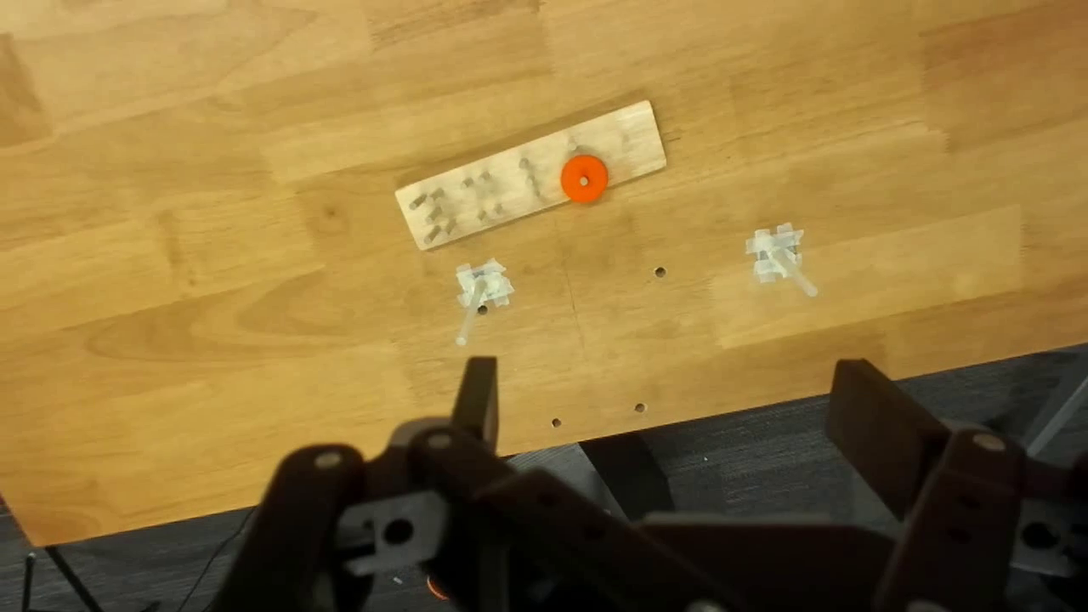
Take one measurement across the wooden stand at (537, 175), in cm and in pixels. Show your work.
Actual size ≈ 21.6 cm
Edge pixels: (406, 223), (659, 132)
Size in pixels = √((659 − 406)² + (223 − 132)²) = 269 px
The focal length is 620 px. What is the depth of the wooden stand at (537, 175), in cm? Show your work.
Distance from the camera = focal length × actual size ÷ size in pixels = 620 × 21.6 ÷ 269 = 49.8 cm
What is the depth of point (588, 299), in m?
0.55
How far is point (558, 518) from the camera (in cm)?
8.7
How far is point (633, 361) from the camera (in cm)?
57.4
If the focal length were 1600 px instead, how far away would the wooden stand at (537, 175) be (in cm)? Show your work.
Distance from the camera = focal length × actual size ÷ size in pixels = 1600 × 21.6 ÷ 269 = 128.5 cm
